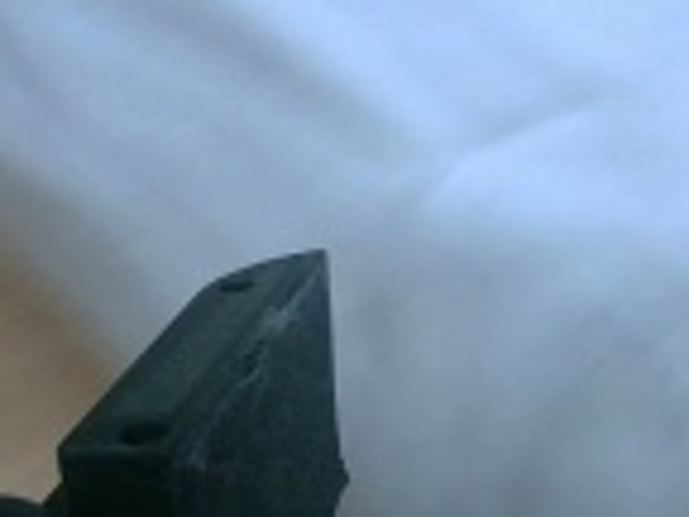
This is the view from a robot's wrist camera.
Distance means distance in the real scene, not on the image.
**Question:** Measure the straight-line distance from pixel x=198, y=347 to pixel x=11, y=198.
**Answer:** around 0.182 metres

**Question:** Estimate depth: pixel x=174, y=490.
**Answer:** around 0.073 metres

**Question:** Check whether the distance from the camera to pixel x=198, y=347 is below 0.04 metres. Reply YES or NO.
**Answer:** NO

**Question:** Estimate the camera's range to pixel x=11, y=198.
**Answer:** around 0.257 metres

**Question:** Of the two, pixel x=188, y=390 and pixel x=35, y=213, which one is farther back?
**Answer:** pixel x=35, y=213

